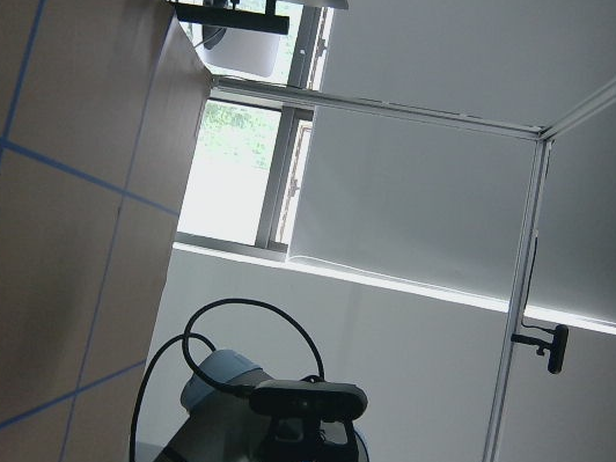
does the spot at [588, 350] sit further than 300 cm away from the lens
no
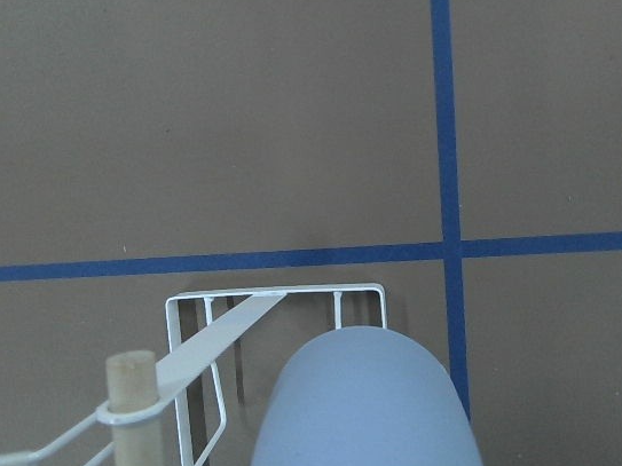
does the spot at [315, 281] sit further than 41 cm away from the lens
no
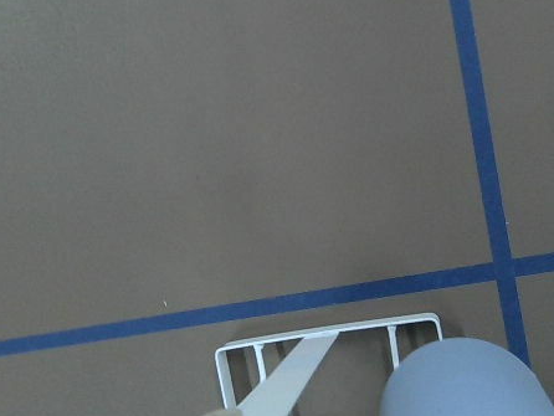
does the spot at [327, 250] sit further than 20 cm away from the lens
yes
